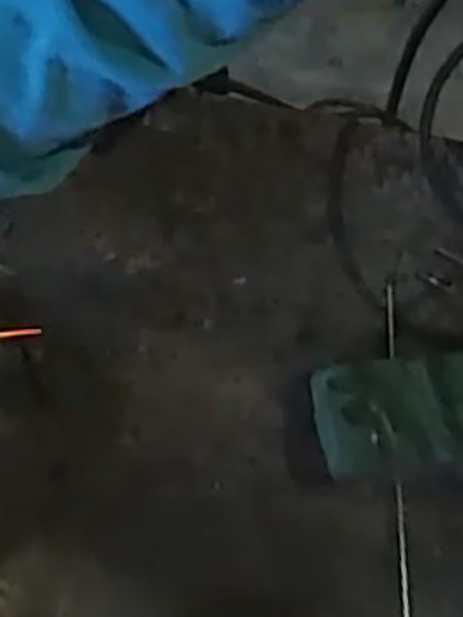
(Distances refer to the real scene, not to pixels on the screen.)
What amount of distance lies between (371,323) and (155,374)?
12.2 cm

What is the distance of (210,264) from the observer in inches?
21.63

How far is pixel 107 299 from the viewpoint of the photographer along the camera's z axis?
549mm

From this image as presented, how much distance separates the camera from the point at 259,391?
0.534 meters

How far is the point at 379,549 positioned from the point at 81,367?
0.185 meters

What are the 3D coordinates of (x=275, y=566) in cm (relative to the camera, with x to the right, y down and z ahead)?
(2.3, 13.2, 51.3)

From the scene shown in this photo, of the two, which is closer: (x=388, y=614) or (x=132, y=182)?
(x=388, y=614)

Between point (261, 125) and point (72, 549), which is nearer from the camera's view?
point (72, 549)

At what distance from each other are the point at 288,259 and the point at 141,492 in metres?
0.150

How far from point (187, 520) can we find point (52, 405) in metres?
0.095

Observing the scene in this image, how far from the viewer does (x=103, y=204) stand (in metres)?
0.559

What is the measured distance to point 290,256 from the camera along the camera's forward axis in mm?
555

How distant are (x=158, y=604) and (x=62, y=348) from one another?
0.470 ft

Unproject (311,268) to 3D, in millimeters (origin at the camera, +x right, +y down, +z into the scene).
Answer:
(45, -23, 553)

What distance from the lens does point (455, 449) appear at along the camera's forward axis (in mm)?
496

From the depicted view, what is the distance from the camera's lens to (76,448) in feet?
1.750

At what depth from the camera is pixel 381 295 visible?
547 millimetres

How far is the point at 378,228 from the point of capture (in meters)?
0.557

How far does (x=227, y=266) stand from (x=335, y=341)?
7.3 cm

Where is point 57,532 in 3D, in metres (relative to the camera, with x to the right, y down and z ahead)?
(-0.090, 0.115, 0.521)
